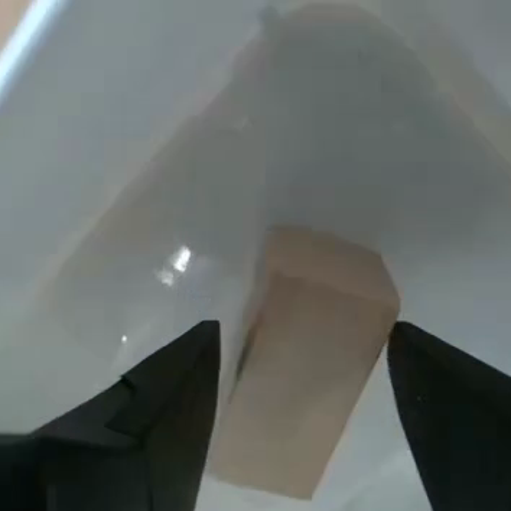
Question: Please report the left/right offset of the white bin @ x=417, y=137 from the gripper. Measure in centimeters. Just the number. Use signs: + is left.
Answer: -2.7

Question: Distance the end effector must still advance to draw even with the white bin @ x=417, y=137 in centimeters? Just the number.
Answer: 2.4

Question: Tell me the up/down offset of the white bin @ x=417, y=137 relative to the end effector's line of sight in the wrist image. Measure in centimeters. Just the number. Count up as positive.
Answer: +4.5

